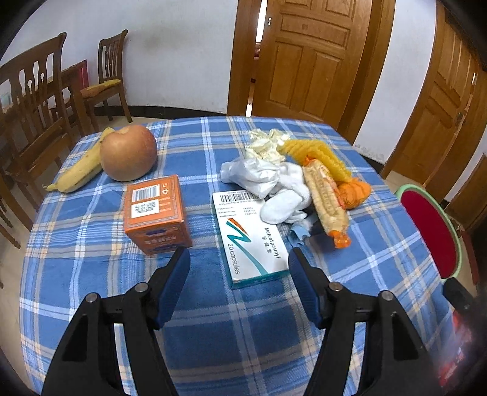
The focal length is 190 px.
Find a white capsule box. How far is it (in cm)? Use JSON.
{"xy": [250, 236], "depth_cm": 14.9}
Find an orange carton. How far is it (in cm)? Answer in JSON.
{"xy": [155, 213], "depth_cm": 11.9}
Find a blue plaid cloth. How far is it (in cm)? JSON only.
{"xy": [243, 320], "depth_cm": 12.1}
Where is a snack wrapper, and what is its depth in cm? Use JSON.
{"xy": [326, 198], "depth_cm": 15.2}
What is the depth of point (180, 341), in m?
0.104
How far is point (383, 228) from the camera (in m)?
0.195
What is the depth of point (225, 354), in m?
0.102
